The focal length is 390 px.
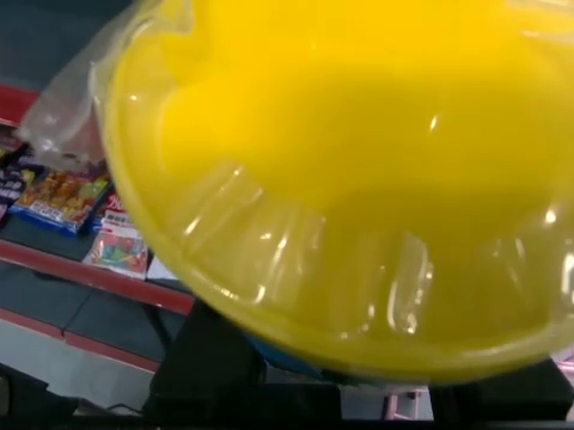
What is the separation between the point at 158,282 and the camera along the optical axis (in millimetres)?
741

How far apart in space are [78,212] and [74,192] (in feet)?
0.17

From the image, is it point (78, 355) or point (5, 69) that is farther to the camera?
point (78, 355)

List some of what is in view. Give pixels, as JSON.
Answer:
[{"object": "film-wrapped yellow-lidded can", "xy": [404, 179]}]

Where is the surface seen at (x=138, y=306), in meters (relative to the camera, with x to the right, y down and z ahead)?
(-0.423, 0.262, 1.144)

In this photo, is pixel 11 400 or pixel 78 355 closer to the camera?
pixel 11 400

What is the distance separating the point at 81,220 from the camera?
2.597 ft

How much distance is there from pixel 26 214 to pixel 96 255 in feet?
0.59

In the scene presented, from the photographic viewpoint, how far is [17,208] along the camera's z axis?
819 millimetres

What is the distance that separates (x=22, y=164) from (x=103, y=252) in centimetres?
33.2

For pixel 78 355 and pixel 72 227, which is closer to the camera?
pixel 72 227

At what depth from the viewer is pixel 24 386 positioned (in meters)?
0.36

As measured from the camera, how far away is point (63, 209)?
80.3 cm

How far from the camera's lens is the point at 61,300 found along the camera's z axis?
1.16 m

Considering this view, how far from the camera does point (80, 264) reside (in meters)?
0.77

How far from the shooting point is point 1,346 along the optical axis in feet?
3.80

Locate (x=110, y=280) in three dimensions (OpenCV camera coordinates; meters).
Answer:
(-0.332, 0.124, 0.761)

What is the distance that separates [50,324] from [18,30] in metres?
0.90
